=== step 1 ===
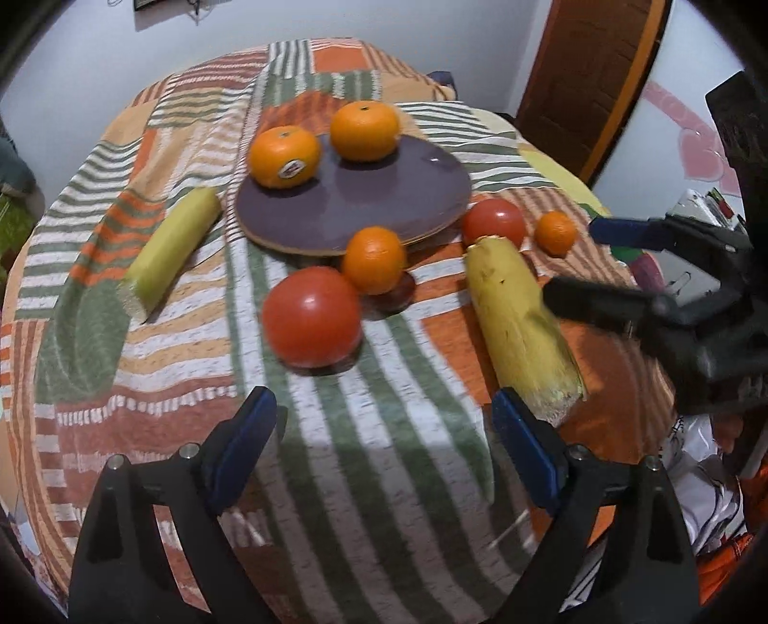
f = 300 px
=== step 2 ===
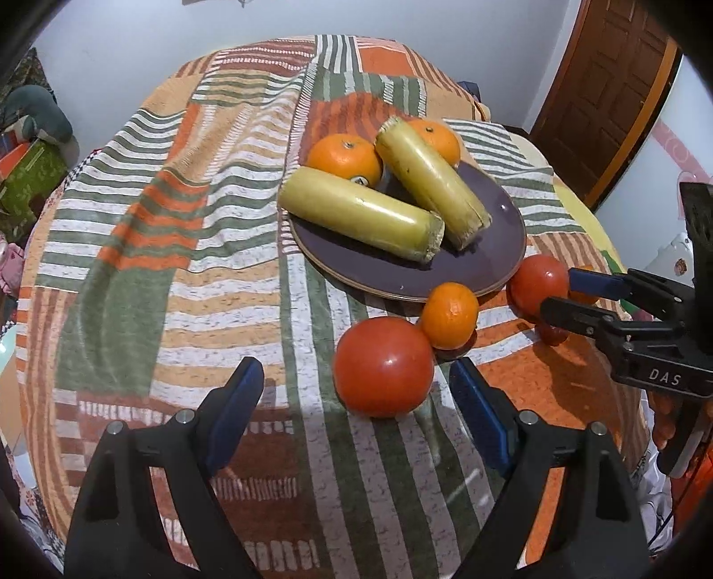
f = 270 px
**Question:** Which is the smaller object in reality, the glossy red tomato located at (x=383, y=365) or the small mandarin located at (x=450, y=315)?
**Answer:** the small mandarin

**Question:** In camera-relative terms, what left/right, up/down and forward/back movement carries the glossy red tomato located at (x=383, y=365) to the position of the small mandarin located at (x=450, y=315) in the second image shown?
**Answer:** right: 33 millimeters, up: 19 millimeters, forward: 13 millimeters

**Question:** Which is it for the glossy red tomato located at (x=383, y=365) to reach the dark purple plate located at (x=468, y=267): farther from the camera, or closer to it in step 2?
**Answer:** farther

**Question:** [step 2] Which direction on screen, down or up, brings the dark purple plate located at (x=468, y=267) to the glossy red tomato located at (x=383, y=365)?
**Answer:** down

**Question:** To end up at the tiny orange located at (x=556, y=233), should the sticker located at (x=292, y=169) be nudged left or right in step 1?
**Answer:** right

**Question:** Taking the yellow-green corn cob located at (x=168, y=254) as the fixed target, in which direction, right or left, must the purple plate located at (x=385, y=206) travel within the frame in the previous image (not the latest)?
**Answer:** left

